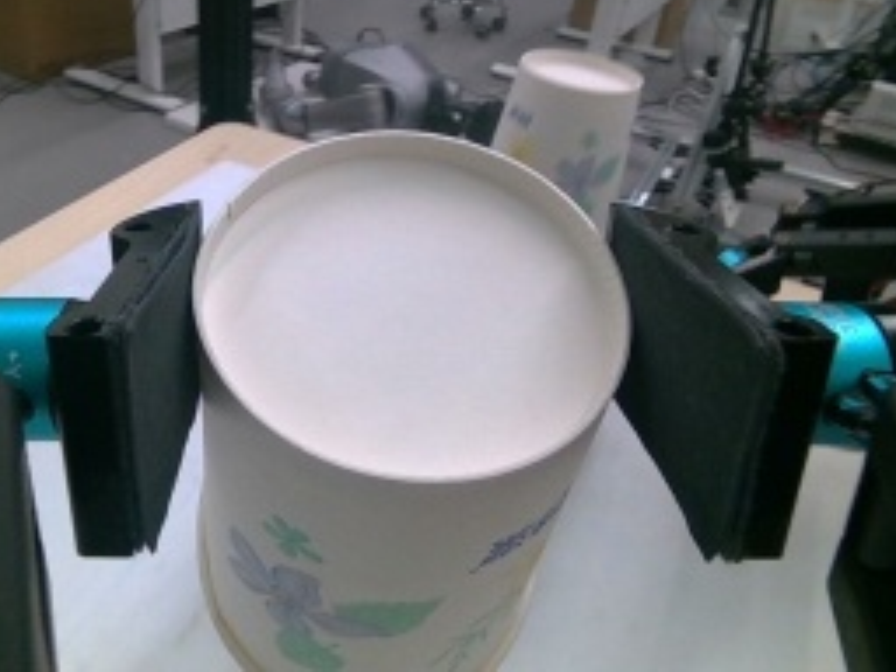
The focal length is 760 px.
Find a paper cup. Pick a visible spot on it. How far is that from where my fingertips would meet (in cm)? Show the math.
Where the fingertips would meet: pixel (401, 302), depth ≈ 11.4 cm
Paper cup: pixel (565, 124), depth ≈ 31.8 cm
Ahead = object depth − fingertip depth = 31.8 − 11.4 = 20.4 cm
Right of the fingertips ≈ 8.6 cm
Down from the fingertips ≈ -6.1 cm
Total distance = √(ahead² + right² + down²) = √(20.4² + 8.6² + (-6.1)²) = 23.0 cm
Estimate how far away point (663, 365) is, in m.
0.09
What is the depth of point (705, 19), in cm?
320.9
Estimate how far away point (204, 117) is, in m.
1.52
